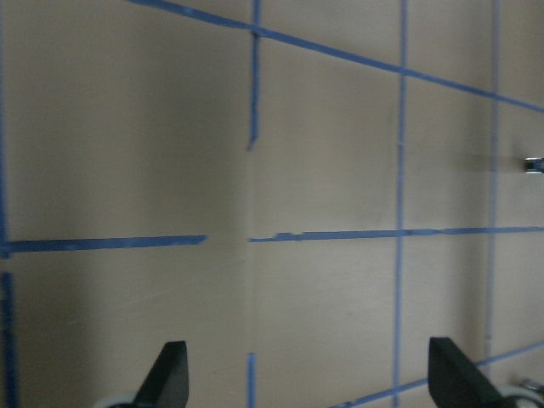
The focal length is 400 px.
Range to the spot at pixel <131, 219>? Give it in m. 0.397
camera to the spot at pixel <437, 226> distance pls
Give it in m. 0.643
How far does the spot at pixel <101, 290> lie from the point of view of this shot? Give it in m. 0.388
How much greater is the camera distance to the spot at pixel <207, 337> than to the spot at pixel <104, 291>? Give it in m. 0.060
Is it the case that the spot at pixel <286, 355> is closer to the camera than the spot at pixel <42, 293>? No
Let me check the distance from the spot at pixel <42, 293> to the spot at pixel <437, 226>. Give it in m. 0.551
